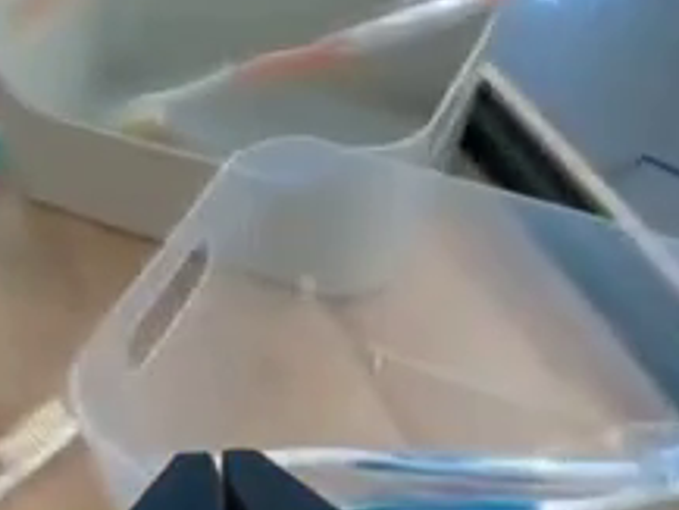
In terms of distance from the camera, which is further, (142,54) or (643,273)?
(142,54)

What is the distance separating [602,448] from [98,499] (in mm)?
170

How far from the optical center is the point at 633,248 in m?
0.33

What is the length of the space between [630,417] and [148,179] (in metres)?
0.20

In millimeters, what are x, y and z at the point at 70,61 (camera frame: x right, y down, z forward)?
(-129, -93, 475)

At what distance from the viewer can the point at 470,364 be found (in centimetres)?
38.9

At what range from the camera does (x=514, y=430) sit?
36.8 cm

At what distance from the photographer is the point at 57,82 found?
0.47 m

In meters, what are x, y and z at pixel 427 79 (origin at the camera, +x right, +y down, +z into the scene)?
(0.033, -0.070, 0.429)

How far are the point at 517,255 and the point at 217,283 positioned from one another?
13.7 cm

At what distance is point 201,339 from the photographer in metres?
0.38

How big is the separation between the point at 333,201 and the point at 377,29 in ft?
0.30

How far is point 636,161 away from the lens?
1.87 metres

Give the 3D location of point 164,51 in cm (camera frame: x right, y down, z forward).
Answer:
(-8.8, -10.1, 50.1)

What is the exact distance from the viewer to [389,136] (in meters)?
0.45

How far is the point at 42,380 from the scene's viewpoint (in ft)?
1.20

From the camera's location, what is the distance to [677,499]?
0.33 meters

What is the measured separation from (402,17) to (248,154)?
0.11 meters

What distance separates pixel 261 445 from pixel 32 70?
0.679 feet
